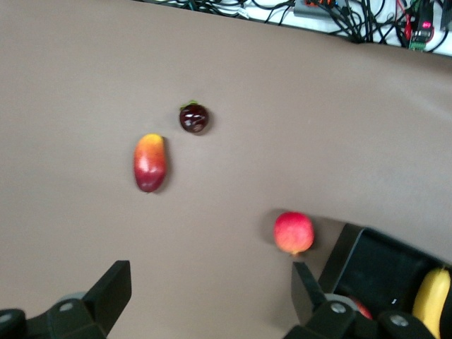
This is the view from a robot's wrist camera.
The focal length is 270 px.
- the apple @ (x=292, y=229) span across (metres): 0.074
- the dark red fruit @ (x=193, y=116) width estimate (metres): 0.058
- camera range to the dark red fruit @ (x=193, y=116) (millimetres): 539
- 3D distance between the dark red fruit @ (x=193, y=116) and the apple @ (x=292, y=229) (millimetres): 286
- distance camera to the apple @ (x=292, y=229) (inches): 19.7
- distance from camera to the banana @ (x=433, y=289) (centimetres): 50.1
